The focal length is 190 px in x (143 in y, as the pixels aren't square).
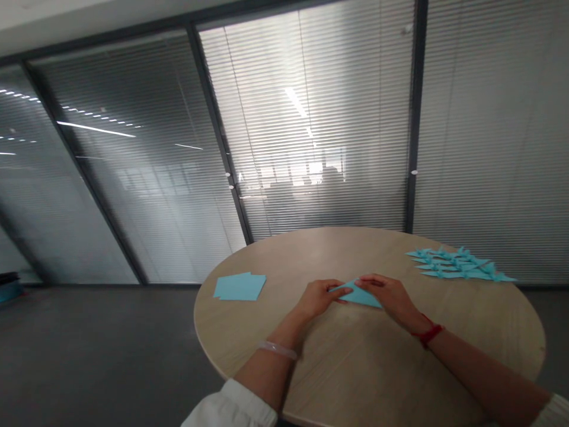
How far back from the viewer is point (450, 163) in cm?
98.2

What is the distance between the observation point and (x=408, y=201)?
43.95 inches

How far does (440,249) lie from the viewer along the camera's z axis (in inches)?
23.41

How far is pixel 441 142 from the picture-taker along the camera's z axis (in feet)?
3.175

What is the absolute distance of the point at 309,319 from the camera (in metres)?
0.330

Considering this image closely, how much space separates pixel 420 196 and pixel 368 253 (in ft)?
2.443

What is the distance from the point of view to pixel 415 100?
35.44 inches

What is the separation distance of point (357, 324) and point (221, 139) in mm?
1314

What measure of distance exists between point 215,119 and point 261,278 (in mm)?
1176

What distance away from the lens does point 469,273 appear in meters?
0.462

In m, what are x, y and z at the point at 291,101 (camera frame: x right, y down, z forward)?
(0.101, -2.011, 2.579)

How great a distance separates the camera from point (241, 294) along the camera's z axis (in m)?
0.520

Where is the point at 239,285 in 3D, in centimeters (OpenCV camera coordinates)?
(-12.9, 27.8, 56.5)

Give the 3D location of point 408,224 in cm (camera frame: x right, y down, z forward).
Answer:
(80.2, 9.7, 116.2)

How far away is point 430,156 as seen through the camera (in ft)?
3.258
